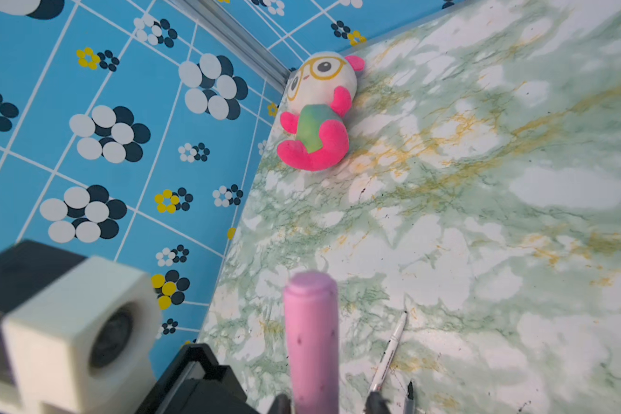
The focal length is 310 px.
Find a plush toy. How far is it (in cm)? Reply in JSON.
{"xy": [320, 94], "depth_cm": 47.1}
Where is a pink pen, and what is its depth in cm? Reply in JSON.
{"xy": [311, 290], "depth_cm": 6.5}
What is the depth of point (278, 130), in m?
0.667
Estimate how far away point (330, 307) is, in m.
0.068
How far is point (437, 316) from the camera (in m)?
0.315
